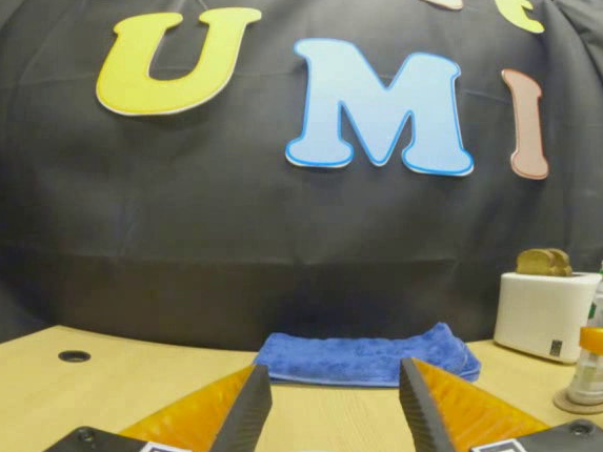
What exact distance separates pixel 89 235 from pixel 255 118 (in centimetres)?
41.5

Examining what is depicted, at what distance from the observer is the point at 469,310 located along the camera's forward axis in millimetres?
610

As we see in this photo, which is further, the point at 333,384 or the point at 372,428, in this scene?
the point at 333,384

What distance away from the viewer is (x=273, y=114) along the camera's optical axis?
610 mm

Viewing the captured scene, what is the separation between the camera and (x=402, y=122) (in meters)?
0.62

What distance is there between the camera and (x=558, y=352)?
40.7 centimetres

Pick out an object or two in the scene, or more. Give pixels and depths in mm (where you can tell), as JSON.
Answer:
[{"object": "folded blue towel", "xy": [367, 356], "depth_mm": 498}, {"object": "table", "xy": [1, 404]}]

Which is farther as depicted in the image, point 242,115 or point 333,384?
point 242,115

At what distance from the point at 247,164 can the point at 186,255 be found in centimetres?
21.8

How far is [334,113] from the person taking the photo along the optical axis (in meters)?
0.62

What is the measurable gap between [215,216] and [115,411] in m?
0.40

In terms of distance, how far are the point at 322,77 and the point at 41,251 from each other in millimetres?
722

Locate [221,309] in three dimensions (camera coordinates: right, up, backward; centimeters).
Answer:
(-14.8, -17.3, -58.7)

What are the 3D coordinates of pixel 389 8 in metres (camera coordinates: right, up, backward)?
(0.214, 0.641, -0.676)

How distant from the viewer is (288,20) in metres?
0.65

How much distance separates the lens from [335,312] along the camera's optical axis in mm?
596

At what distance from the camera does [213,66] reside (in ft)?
1.99
